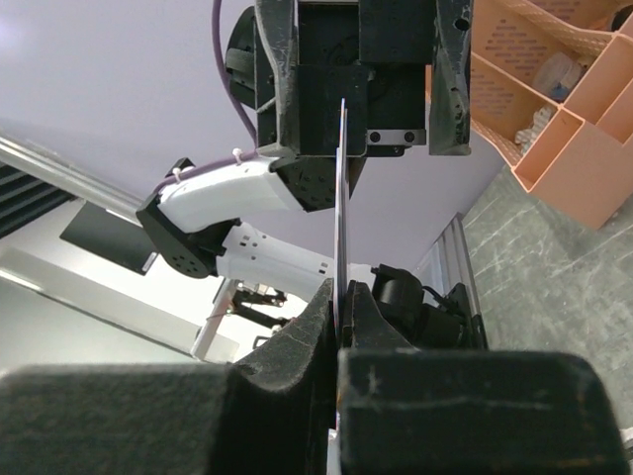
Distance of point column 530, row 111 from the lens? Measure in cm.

About 65.4 centimetres

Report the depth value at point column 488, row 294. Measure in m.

About 0.564 metres

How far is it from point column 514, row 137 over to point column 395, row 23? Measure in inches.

About 21.1 inches

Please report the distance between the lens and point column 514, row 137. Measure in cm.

About 67.9 centimetres

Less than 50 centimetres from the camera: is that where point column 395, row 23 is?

Yes

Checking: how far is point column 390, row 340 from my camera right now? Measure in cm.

About 8.7 centimetres

